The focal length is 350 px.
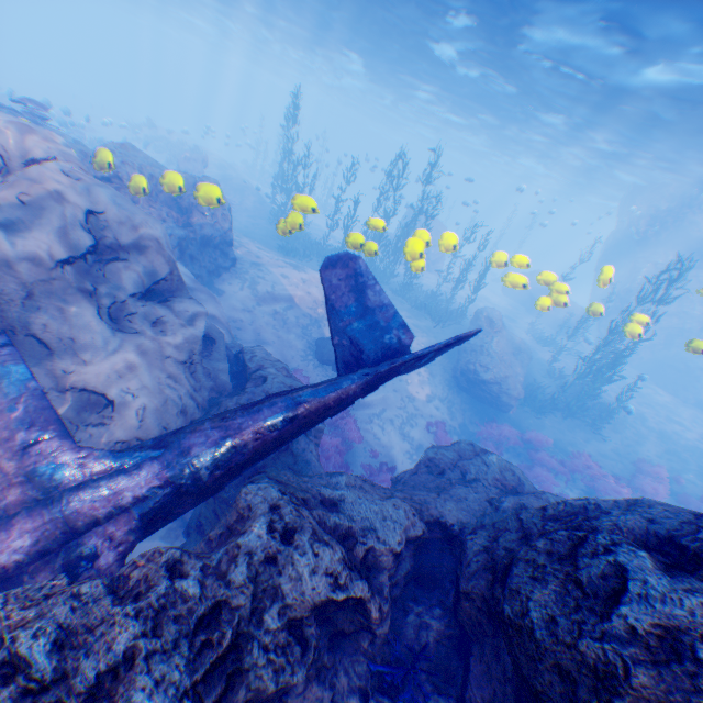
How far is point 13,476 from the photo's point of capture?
4043 mm

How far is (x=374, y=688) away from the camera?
3.88m

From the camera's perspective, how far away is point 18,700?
2.33m

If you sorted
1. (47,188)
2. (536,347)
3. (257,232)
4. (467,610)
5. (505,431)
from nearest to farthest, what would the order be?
(467,610) → (47,188) → (505,431) → (257,232) → (536,347)

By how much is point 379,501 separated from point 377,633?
1409mm

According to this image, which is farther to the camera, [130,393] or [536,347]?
[536,347]

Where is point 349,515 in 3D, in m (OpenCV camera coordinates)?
(-0.02, 2.07, 4.44)

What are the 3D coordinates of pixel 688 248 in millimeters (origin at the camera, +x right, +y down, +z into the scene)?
(24424, -7451, 25500)

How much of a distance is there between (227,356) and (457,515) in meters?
6.72

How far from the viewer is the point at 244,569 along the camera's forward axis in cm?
319

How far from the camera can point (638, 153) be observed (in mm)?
22141

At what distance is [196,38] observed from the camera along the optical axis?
5159cm

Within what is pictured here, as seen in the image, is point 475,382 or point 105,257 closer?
point 105,257

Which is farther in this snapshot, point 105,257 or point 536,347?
point 536,347

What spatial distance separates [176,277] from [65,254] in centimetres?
191

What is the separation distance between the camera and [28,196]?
18.2 ft

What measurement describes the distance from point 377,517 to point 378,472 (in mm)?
7027

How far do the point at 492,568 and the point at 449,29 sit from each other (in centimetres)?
2188

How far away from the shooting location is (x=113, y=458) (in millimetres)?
4262

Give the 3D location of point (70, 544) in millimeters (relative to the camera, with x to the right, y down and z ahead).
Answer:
(-3155, 2167, 3951)

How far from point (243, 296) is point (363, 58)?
2494 cm

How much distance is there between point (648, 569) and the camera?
2.60 metres

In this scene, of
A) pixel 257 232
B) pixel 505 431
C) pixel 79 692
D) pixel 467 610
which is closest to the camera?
pixel 79 692
